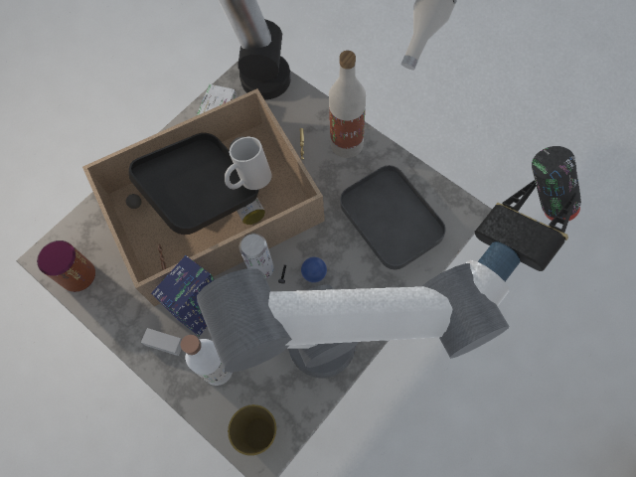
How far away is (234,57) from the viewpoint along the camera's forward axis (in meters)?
2.421

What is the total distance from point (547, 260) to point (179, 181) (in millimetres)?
732

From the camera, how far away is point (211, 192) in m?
1.233

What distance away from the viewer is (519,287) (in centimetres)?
199.3

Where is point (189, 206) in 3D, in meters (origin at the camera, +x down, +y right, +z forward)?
(-0.065, -0.257, 1.199)

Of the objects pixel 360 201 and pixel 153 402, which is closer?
pixel 360 201

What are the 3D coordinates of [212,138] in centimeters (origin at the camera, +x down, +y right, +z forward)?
(-21.7, -23.0, 130.2)

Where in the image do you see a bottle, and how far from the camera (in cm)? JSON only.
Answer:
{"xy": [204, 360], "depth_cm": 102.2}

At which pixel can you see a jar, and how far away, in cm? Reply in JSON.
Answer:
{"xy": [556, 180], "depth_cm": 88.8}

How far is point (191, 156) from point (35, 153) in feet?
4.230

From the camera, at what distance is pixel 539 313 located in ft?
6.414

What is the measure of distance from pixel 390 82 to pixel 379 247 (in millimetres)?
1258

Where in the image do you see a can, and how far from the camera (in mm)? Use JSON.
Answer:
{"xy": [66, 265], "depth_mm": 1166}

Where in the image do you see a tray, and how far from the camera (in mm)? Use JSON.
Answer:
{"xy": [392, 217], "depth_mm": 1295}

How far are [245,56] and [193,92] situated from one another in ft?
3.678

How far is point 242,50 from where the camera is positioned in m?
1.317

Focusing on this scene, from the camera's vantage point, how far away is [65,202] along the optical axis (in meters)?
2.191

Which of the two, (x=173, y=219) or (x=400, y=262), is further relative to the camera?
(x=400, y=262)

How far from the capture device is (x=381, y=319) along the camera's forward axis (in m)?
0.848

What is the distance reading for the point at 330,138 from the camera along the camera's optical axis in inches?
53.10

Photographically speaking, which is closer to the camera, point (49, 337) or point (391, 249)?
point (391, 249)
